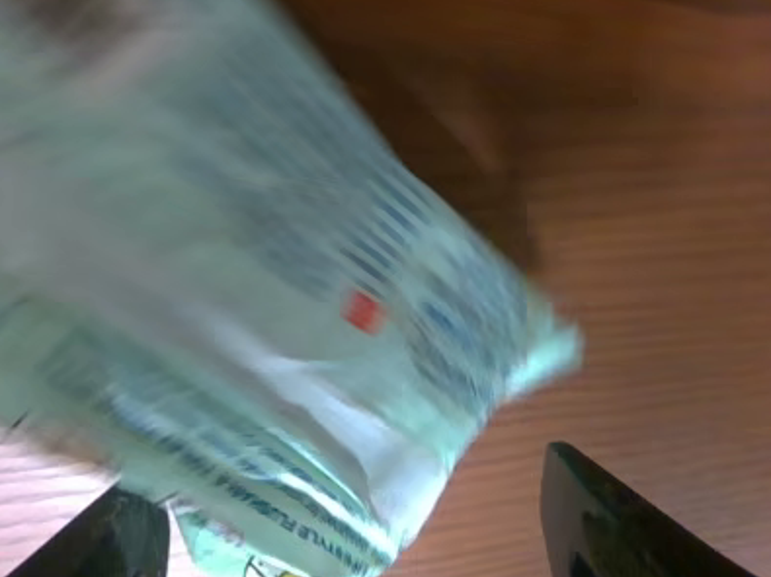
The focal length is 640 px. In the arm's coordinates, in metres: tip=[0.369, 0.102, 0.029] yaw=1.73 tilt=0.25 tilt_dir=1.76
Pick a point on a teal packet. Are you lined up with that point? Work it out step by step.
Teal packet: at (73, 211)
Where the gripper would land: (287, 372)
Error right in the picture ≈ -0.033 m
Error up in the picture ≈ 0.042 m
Picture right, in the arm's axes = (cos(yaw), sin(yaw)) = (cos(1.73), sin(1.73)) = (-0.159, 0.987)
Picture up, in the arm's axes = (-sin(yaw), cos(yaw)) = (-0.987, -0.159)
Move = error right × picture right + error up × picture up = -0.033 × (-0.159, 0.987) + 0.042 × (-0.987, -0.159) = (-0.036, -0.039) m
Goal = tip + move = (0.369, 0.102) + (-0.036, -0.039) = (0.333, 0.063) m
Distance to move = √((-0.036)² + (-0.039)²) = 0.053 m
Lined up (within 0.02 m)? 0.053 ≥ 0.02, so no
